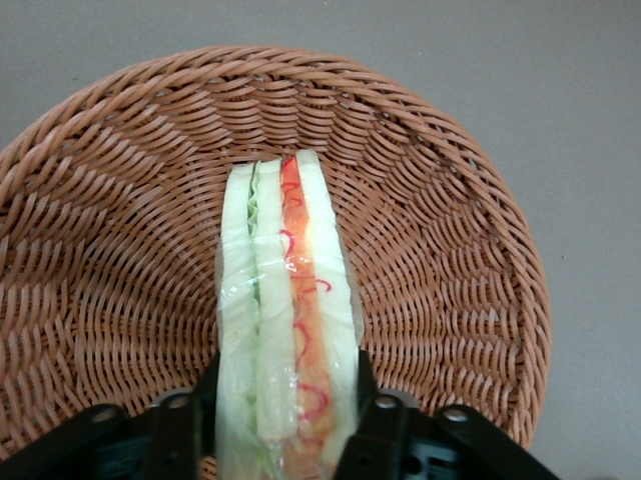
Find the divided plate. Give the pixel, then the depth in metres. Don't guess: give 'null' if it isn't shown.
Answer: null
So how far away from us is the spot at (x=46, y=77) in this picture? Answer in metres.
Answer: 0.21 m
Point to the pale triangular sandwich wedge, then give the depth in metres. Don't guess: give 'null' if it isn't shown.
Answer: (x=288, y=330), 0.14 m
